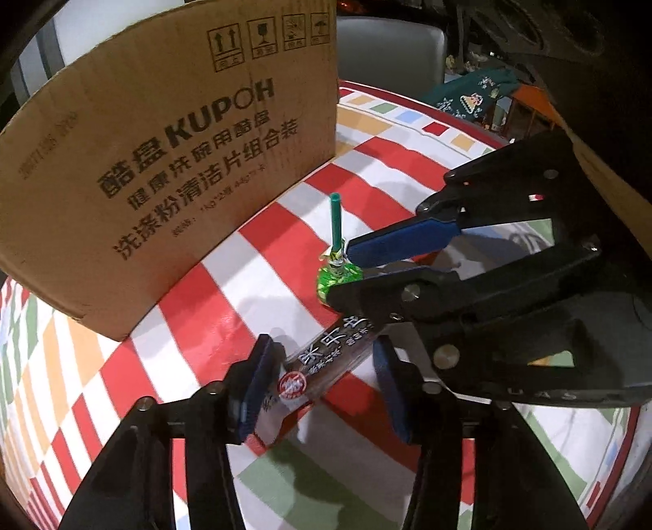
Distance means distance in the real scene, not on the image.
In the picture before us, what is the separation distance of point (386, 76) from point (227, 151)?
2.099 ft

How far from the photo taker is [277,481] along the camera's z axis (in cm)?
9.2

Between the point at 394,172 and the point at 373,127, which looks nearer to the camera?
the point at 394,172

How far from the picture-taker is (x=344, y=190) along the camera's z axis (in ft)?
0.598

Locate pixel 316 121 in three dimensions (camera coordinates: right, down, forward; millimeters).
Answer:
(-5, -112, 155)

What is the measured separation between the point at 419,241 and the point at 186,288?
141mm

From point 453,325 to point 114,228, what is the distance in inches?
5.70

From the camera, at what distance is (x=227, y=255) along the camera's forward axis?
0.520 feet

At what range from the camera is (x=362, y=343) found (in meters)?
0.114

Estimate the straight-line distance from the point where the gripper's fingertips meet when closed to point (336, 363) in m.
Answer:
0.023

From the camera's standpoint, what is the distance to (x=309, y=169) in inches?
7.46

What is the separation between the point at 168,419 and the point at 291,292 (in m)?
0.096

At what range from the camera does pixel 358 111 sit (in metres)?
0.254

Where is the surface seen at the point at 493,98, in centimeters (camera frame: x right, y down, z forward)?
(36.5, -38.3, 33.6)

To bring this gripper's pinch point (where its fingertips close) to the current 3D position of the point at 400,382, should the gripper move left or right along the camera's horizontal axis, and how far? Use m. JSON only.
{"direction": "right", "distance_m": 0.027}

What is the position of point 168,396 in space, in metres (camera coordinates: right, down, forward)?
(-0.090, 0.069, 0.113)

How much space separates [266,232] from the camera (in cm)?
16.6

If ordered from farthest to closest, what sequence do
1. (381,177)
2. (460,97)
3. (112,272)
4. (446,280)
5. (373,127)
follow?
(460,97) > (373,127) > (381,177) > (112,272) > (446,280)

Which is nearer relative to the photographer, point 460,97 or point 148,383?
point 148,383

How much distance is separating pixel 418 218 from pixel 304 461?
4.98 inches

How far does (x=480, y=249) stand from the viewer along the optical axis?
152 millimetres

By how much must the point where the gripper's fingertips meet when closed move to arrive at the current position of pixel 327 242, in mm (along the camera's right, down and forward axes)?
(3, -57, 28)

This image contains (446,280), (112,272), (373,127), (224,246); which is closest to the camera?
(446,280)

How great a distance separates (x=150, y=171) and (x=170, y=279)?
0.251ft

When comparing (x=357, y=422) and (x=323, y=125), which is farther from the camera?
(x=323, y=125)

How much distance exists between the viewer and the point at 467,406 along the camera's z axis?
0.065 m

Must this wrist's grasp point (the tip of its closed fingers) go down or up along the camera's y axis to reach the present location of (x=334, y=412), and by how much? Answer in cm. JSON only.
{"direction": "down", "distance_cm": 3.1}
